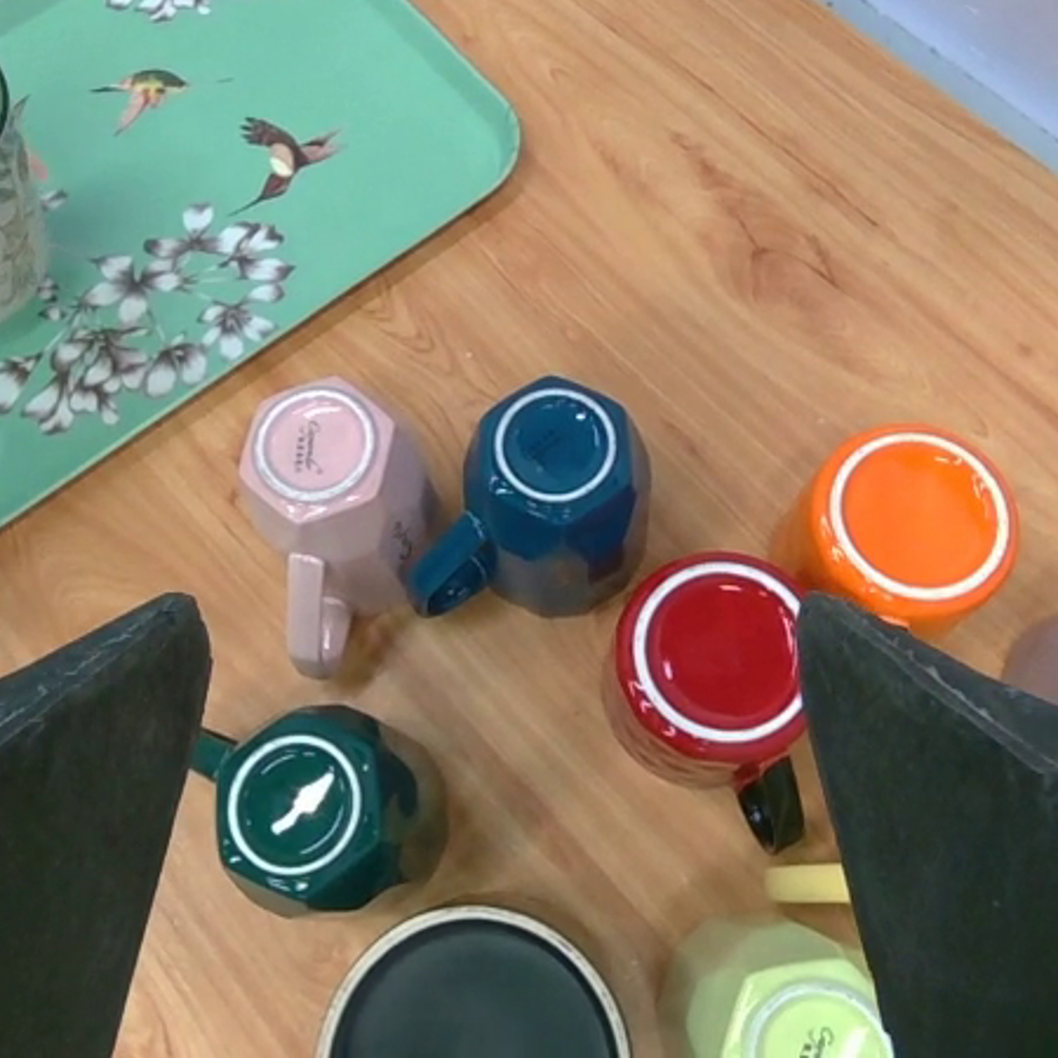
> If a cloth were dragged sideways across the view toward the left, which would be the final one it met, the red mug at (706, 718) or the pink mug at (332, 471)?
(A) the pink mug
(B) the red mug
(A) the pink mug
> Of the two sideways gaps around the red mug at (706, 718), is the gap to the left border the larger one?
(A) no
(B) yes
(B) yes
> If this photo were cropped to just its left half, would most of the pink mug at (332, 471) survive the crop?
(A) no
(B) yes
(B) yes
